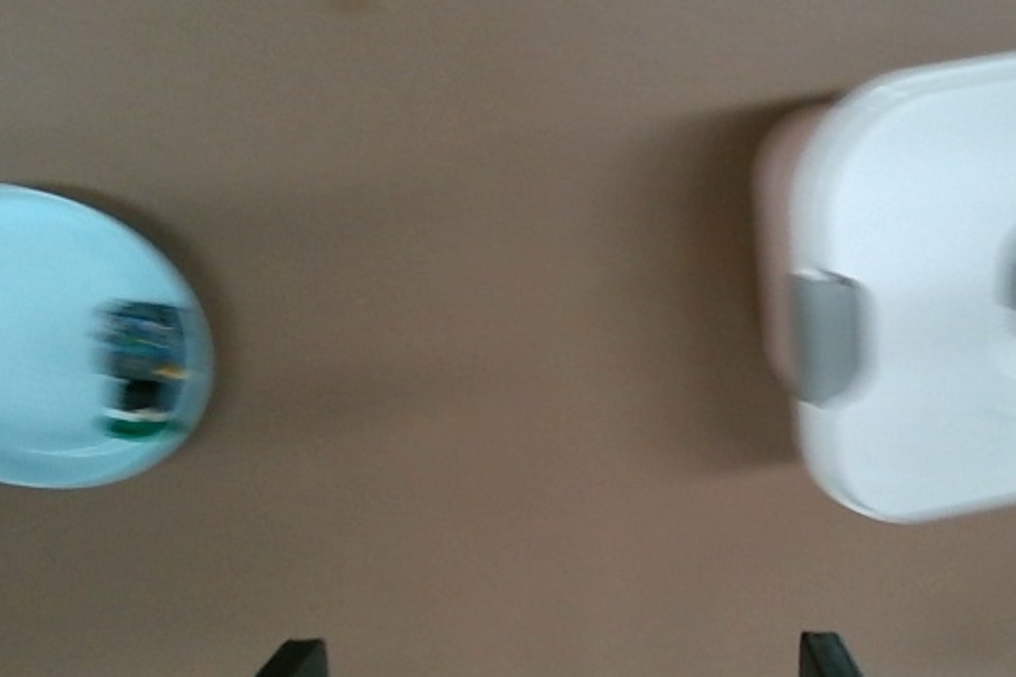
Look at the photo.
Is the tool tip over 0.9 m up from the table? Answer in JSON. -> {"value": false}
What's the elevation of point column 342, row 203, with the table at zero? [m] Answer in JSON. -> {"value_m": 0.000}
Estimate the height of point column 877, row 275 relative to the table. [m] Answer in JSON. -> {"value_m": 0.153}
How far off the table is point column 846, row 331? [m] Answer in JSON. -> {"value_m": 0.153}
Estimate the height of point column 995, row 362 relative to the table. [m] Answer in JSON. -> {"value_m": 0.154}
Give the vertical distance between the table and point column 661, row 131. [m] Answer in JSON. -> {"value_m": 0.000}
